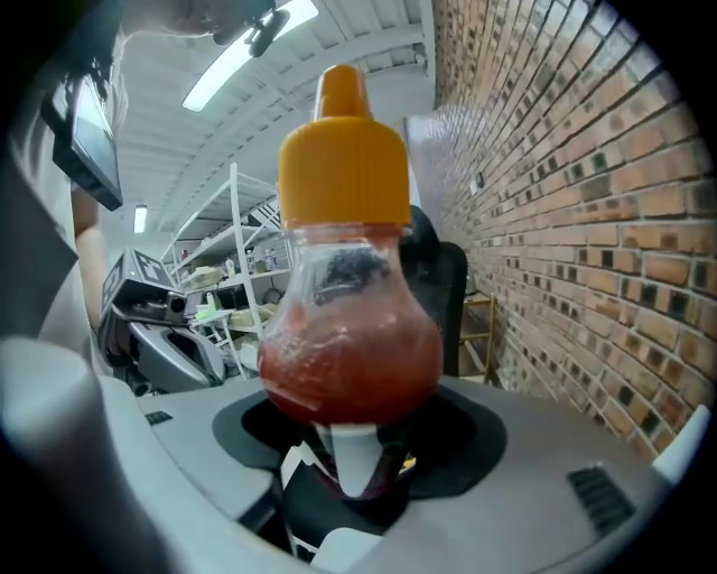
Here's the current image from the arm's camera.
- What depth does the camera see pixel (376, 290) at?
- 66 mm, roughly.
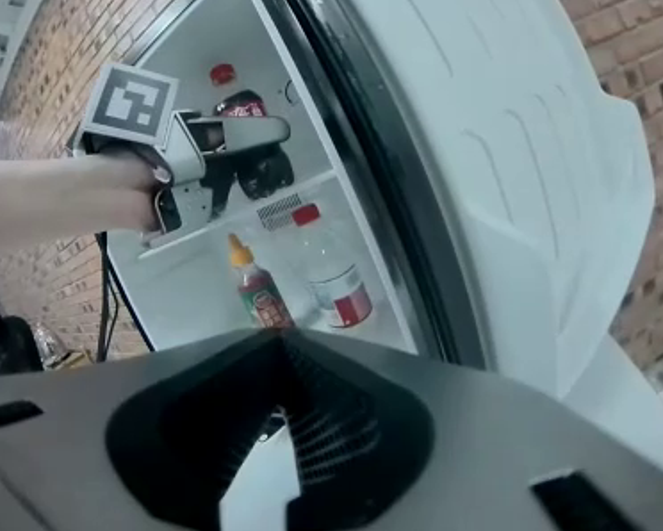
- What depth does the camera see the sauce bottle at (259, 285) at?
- 376 mm, roughly.
